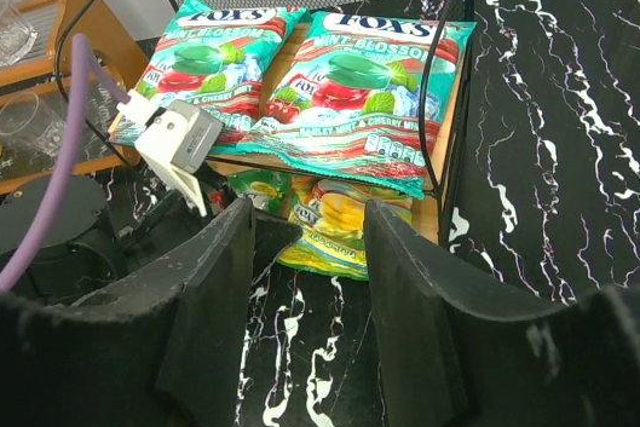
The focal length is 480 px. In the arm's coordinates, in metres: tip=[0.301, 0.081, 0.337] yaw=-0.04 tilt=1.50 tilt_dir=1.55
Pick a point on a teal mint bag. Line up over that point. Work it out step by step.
Teal mint bag: pixel (341, 114)
Going straight down, the gripper lands at: (401, 386)
Gap right in the picture: about -0.005 m
Gap up in the picture: about 0.137 m
Picture right, in the arm's axes = (cos(yaw), sin(yaw)) = (cos(-0.04), sin(-0.04)) = (0.999, -0.040)
Picture up, in the arm's axes = (-sin(yaw), cos(yaw)) = (0.040, 0.999)
Move = gap right * picture right + gap up * picture up = -0.005 * (0.999, -0.040) + 0.137 * (0.040, 0.999) = (0.000, 0.137) m
New position = tip + move = (0.301, 0.081) + (0.000, 0.137) = (0.301, 0.218) m
Distance to move = sqrt(0.000^2 + 0.137^2) = 0.137 m
Lined up to begin with (within 0.02 m)? 0.137 >= 0.02, so no
